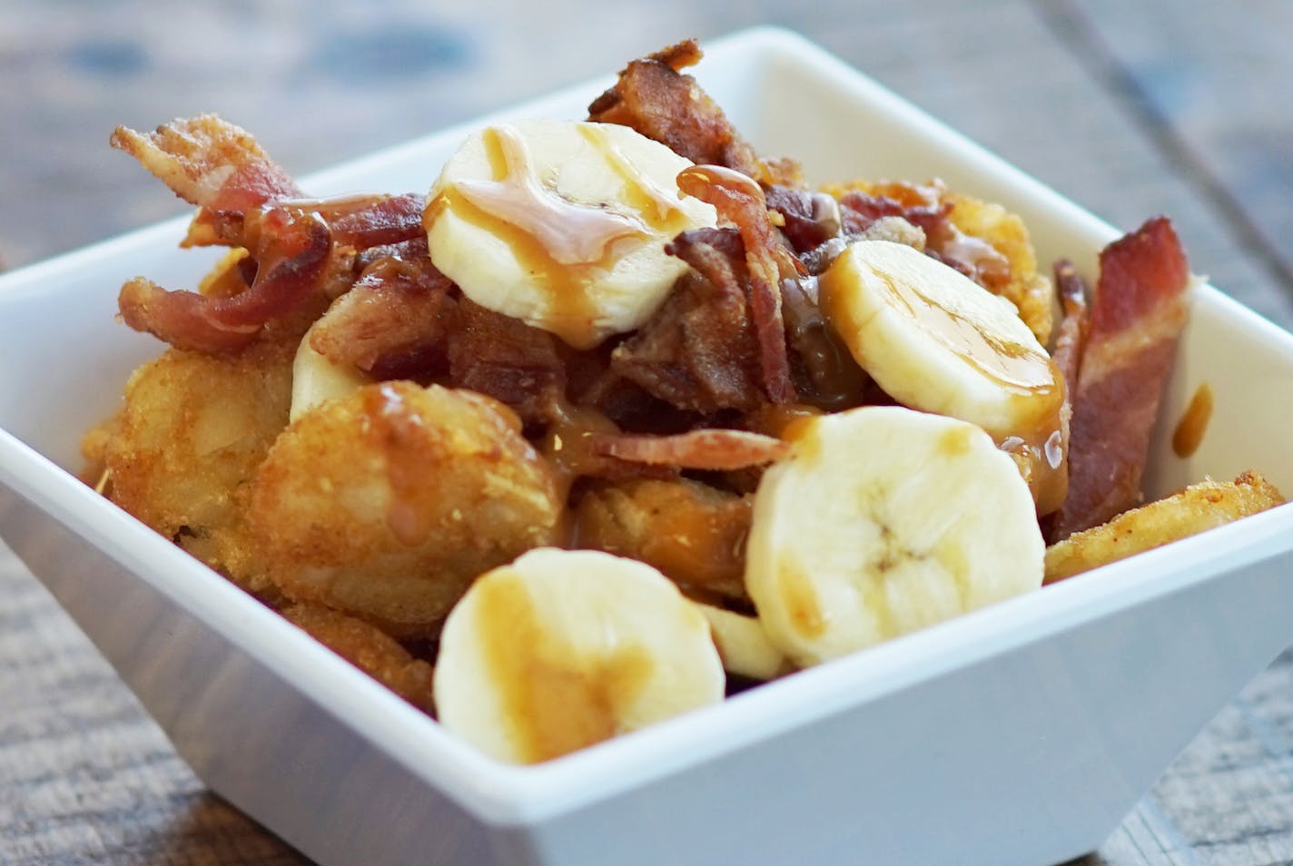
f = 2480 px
Prompt: Give me the width of the round banana slice near (884, 530), please.
(A) 0.030 metres
(B) 0.058 metres
(C) 0.042 metres
Response: A

Prompt: The fried tater tot near (399, 503) — how wide is it in reality?
Response: 0.026 metres

Prompt: Quick check: how far is the fried tater tot near (399, 503) from the curled bacon piece near (1124, 372)?
(A) 0.065 metres
(B) 0.149 metres
(C) 0.099 metres
Response: C

Prompt: When you look at this picture and think about how far things are from the camera, which would you say is nearer, the curled bacon piece near (1124, 372) or the round banana slice near (884, 530)?
(A) the round banana slice
(B) the curled bacon piece
Response: A

Prompt: What's the distance from my viewpoint to the fried tater tot near (399, 503)?
(A) 0.247 metres
(B) 0.155 metres
(C) 0.627 metres
(D) 0.394 metres
Response: A

